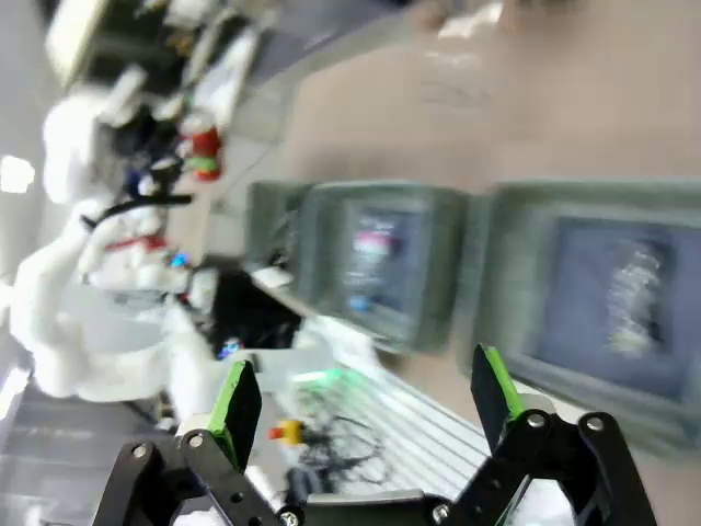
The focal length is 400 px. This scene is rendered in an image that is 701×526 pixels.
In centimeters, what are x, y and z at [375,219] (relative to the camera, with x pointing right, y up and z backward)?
(4.2, 8.9, -68.8)

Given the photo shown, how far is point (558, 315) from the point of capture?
39.9 cm

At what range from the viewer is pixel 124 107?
1.534ft

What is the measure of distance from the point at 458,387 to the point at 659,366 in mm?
274

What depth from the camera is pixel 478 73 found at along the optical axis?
1.737ft

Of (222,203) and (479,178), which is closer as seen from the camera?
(479,178)

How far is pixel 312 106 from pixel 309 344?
2.094ft

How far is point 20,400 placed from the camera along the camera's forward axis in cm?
296.4

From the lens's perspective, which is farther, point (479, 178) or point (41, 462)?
point (41, 462)

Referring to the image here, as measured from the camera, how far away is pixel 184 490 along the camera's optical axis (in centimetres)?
9.3

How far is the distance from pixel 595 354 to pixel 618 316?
0.047m

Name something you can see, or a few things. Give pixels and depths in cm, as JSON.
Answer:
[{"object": "blurred CAN basket", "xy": [515, 209], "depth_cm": 40.8}]

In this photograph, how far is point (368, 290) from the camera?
68.1 cm

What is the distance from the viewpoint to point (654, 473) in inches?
10.80

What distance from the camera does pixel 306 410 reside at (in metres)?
1.017

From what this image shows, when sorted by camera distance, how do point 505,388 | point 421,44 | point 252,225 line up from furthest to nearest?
point 252,225, point 421,44, point 505,388

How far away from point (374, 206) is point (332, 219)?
81 mm

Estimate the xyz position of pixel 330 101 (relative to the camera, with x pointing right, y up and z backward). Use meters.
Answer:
(-0.051, 0.411, -0.905)
